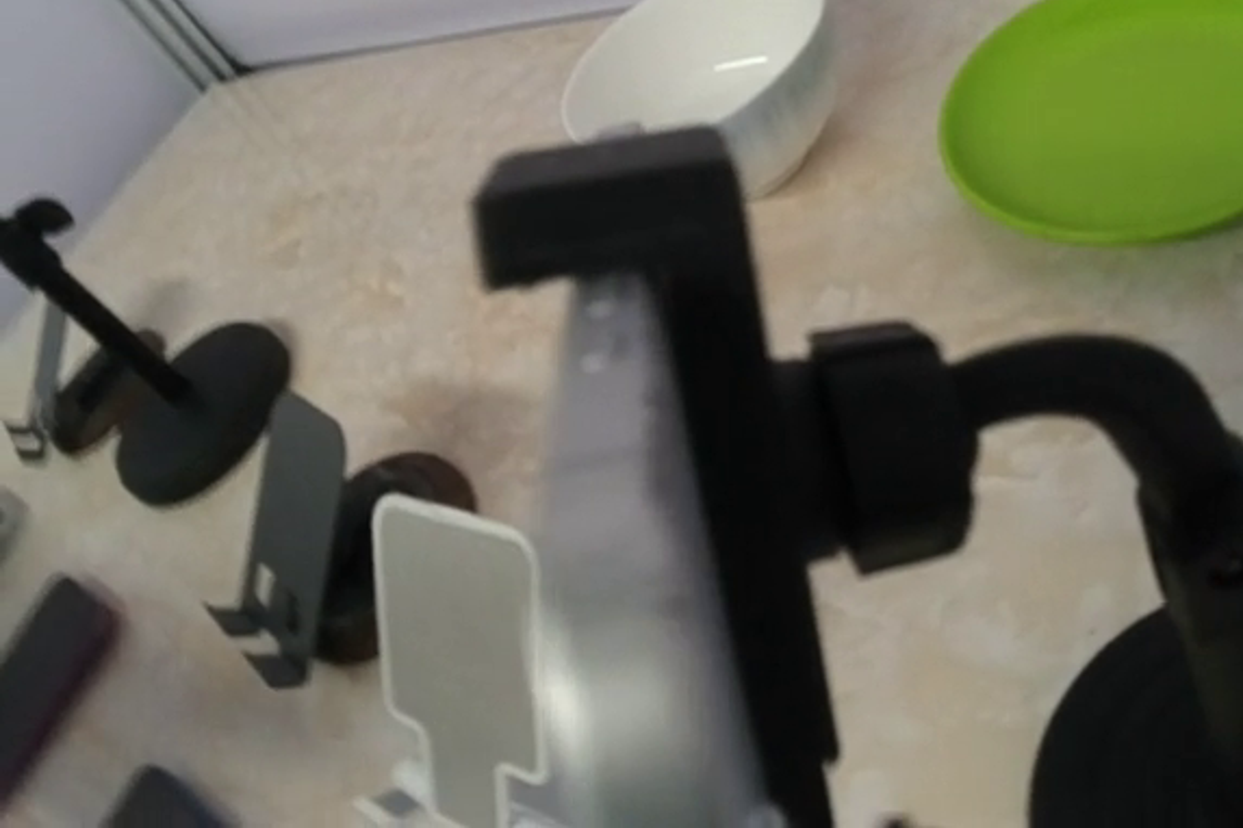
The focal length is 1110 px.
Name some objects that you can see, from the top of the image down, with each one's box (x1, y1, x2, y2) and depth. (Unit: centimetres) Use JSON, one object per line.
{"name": "black phone holder stand", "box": [0, 199, 291, 507], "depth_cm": 53.2}
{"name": "black phone holder stand", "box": [4, 301, 165, 466], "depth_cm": 61.2}
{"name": "black round object", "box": [117, 323, 291, 507], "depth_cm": 52.1}
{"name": "black round object", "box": [50, 329, 165, 457], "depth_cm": 61.2}
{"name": "black phone holder stand", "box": [208, 392, 477, 689], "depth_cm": 38.1}
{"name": "black round object", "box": [317, 453, 477, 665], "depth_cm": 39.4}
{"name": "white phone stand", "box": [356, 494, 544, 828], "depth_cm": 27.8}
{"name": "dark smartphone", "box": [0, 577, 119, 811], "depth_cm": 47.0}

